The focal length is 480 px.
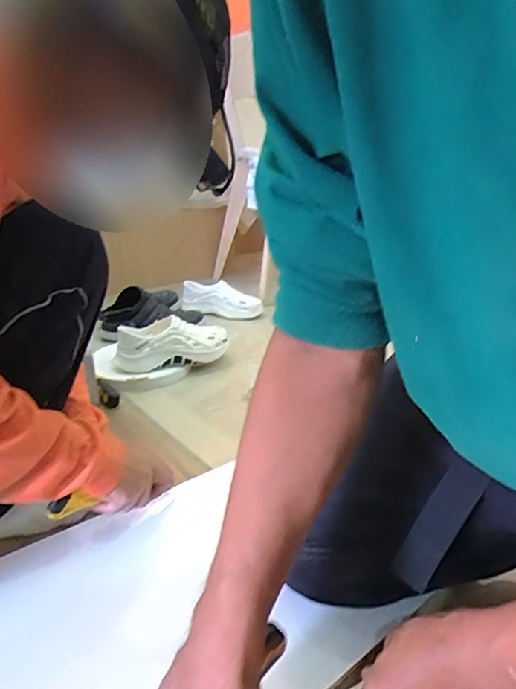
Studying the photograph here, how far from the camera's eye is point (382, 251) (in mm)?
239

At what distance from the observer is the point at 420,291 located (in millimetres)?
233

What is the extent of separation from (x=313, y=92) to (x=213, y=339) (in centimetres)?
91.0

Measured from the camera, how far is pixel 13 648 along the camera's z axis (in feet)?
1.691

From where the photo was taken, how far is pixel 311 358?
321 mm

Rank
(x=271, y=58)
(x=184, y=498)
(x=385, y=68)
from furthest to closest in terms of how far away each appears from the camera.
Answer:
(x=184, y=498), (x=271, y=58), (x=385, y=68)

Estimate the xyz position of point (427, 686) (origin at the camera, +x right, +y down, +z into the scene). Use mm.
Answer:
(129, 261, 371)

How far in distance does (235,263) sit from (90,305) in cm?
144.9

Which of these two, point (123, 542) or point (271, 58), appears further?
point (123, 542)

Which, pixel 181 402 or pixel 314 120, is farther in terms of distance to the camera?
pixel 181 402

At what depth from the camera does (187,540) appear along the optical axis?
0.648m

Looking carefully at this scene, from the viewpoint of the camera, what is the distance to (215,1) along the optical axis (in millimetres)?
547

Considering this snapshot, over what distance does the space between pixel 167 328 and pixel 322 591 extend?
70.9 cm

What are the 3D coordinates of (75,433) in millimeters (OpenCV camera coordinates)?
(-196, 95, 520)

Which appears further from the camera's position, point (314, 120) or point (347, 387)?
point (347, 387)

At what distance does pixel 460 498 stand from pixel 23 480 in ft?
1.333

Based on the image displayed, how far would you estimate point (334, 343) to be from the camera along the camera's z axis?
1.031 ft

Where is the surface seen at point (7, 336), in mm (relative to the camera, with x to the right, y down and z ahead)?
(-240, -7, 464)

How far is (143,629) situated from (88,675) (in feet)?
0.234

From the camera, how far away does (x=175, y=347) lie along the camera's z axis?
1.063 metres

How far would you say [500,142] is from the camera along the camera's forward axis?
17.3 centimetres

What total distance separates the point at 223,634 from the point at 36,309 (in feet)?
1.115

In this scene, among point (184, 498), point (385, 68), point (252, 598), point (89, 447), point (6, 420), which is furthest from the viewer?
point (184, 498)
